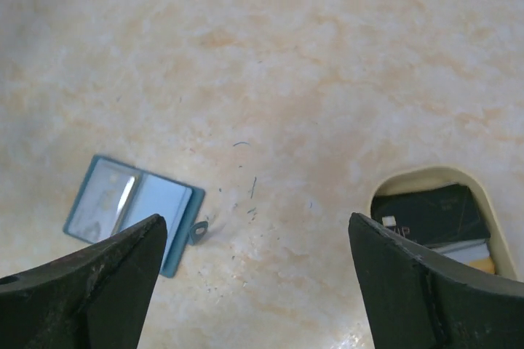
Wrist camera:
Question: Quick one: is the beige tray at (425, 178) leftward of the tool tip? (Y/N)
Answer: N

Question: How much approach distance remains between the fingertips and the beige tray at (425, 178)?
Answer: 10.2 cm

